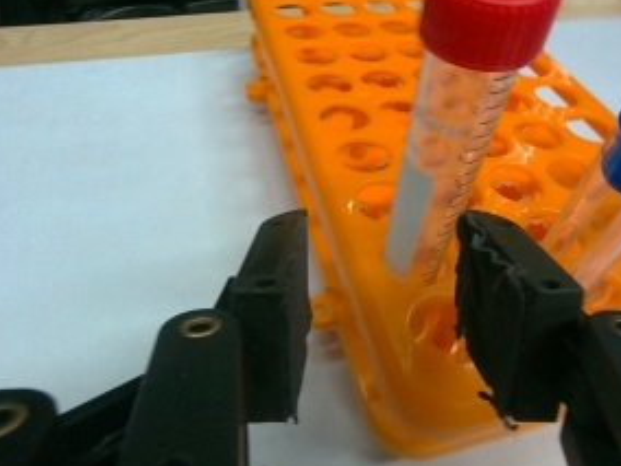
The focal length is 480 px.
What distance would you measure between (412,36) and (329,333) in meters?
0.143

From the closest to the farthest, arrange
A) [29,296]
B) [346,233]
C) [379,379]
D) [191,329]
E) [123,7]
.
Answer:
[191,329], [379,379], [346,233], [29,296], [123,7]

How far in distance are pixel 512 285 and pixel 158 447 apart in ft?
0.180

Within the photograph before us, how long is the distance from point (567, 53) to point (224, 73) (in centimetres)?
22.9

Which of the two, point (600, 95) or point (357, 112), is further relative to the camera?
point (600, 95)

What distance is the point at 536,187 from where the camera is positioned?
151 millimetres

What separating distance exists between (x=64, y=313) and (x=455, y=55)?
15.7 centimetres

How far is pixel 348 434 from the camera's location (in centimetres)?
14.4

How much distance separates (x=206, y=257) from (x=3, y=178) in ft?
0.338

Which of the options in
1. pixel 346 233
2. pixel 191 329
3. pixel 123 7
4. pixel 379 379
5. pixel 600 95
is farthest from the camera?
pixel 123 7

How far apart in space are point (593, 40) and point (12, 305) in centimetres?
38.1

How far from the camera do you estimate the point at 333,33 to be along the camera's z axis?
0.708 feet

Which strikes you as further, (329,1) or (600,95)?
(600,95)

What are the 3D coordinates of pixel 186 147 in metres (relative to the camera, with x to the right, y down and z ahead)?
(-0.059, -0.041, 0.234)

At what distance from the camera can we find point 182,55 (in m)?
0.293

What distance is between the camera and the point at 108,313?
17.1cm

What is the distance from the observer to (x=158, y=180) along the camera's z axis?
0.715ft

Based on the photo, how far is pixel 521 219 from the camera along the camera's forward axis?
0.466 feet

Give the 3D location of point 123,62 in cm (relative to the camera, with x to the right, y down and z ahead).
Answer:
(-10.9, -10.0, 28.5)

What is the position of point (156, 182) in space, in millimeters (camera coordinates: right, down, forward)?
(-68, -22, 217)

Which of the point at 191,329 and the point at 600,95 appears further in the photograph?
the point at 600,95

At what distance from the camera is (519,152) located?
0.529 ft

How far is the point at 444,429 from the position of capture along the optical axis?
10.6 centimetres
